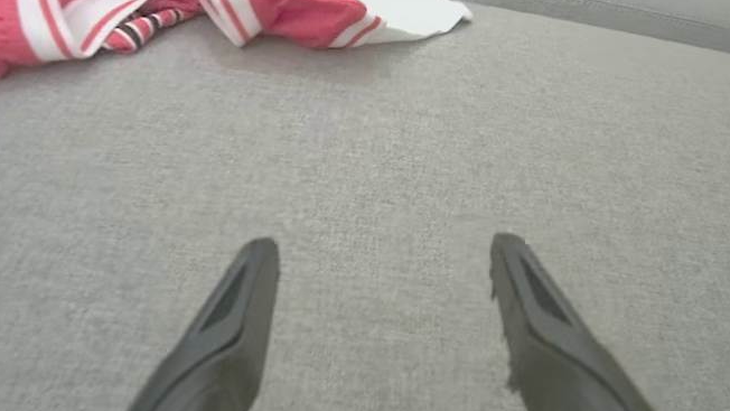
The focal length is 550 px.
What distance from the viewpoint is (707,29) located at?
617mm

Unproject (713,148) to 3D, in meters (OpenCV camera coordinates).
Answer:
(0.188, -0.031, 0.287)

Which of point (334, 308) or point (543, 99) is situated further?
point (543, 99)

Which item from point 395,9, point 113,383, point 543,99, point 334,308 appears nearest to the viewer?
point 113,383

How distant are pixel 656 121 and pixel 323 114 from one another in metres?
0.188

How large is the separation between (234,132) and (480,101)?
128 millimetres

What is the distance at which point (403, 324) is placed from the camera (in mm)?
185

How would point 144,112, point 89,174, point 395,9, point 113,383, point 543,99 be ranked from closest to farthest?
point 113,383 → point 89,174 → point 144,112 → point 543,99 → point 395,9

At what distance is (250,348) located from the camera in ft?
0.276

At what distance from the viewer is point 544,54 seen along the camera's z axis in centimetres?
35.2

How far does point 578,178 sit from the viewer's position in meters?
0.250

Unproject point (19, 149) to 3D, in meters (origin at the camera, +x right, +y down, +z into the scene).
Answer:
(-0.136, -0.022, 0.218)

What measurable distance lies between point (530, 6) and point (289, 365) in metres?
0.563

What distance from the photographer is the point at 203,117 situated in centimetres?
24.7

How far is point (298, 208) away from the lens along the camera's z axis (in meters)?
0.214

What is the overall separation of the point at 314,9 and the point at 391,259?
14.6 cm

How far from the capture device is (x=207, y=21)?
0.312m

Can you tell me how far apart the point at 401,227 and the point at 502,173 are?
0.061 metres

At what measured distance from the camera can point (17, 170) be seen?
210mm

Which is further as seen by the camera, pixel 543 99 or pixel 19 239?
pixel 543 99

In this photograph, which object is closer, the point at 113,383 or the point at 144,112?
the point at 113,383

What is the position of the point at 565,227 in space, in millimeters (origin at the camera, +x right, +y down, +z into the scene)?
(84, 9, 226)
